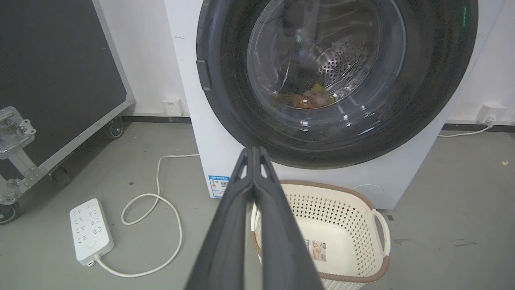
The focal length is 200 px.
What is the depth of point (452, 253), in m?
0.527
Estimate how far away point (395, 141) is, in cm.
42.0
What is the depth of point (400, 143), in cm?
41.8
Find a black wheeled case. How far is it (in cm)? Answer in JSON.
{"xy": [60, 88], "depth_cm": 71.5}
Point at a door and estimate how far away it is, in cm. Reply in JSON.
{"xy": [229, 104], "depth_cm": 43.8}
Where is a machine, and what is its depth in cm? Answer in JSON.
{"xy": [225, 160], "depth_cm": 57.5}
